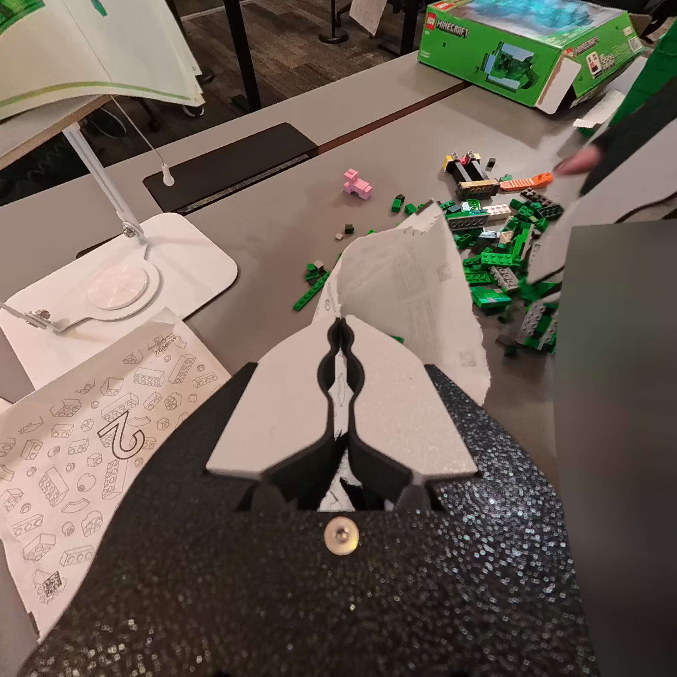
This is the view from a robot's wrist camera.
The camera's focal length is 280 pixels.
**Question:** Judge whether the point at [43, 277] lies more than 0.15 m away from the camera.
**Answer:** yes

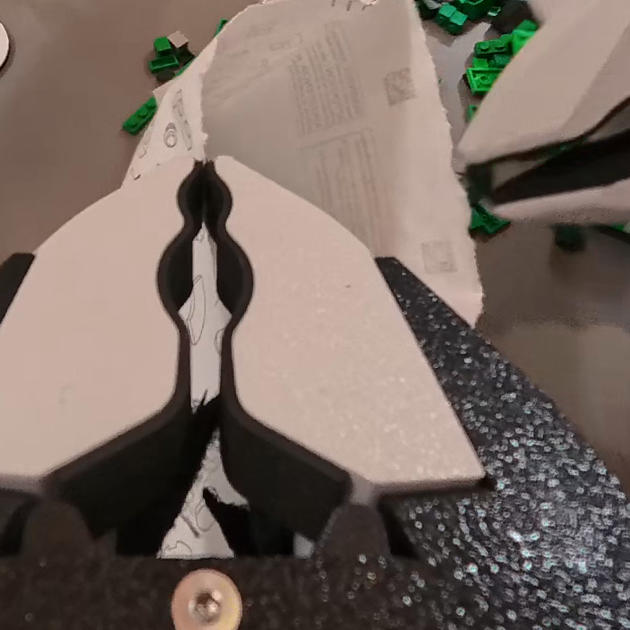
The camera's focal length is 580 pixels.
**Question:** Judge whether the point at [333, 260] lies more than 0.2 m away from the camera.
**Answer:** no

